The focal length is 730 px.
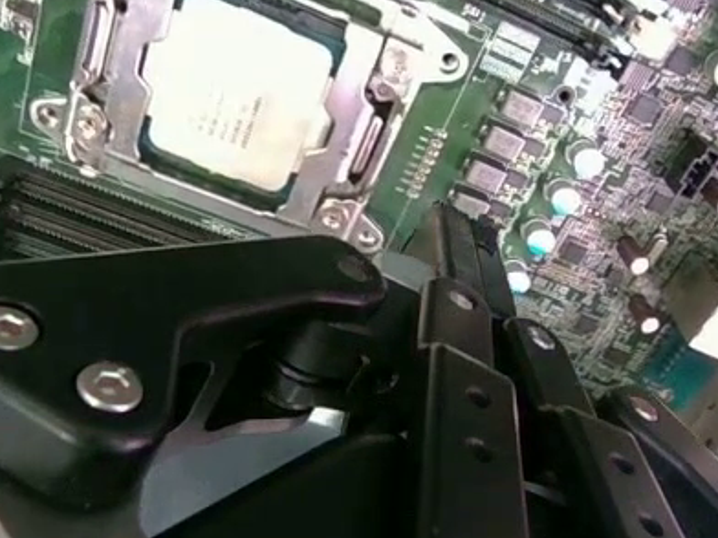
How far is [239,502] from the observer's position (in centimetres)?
7.3

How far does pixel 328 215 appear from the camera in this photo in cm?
20.5

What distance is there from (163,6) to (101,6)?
0.050 feet

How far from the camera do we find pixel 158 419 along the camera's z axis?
0.073 meters

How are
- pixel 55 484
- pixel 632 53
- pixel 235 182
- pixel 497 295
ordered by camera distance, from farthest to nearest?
pixel 235 182, pixel 632 53, pixel 497 295, pixel 55 484

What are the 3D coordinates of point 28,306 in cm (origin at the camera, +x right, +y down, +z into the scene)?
(-3.5, 0.4, 7.8)

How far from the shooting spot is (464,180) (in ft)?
0.652

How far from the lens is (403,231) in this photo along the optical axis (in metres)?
0.214

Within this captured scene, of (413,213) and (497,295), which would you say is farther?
(413,213)

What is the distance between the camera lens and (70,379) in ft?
0.236

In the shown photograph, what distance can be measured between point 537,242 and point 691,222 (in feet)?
0.156

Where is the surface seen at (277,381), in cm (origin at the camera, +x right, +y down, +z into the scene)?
(-1.2, 1.7, 10.7)

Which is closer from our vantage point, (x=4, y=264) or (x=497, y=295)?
(x=4, y=264)

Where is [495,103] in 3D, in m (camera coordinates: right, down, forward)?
(0.037, -0.044, 0.193)

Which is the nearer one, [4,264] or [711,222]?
[4,264]

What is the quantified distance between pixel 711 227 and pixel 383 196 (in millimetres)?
97

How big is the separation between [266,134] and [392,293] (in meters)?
0.087

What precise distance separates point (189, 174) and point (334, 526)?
0.484 ft

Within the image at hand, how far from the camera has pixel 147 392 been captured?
0.244 feet

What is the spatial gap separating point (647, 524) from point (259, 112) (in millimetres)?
142

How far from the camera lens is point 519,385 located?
110 millimetres

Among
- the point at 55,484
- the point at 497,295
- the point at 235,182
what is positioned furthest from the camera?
the point at 235,182

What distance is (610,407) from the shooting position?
114mm
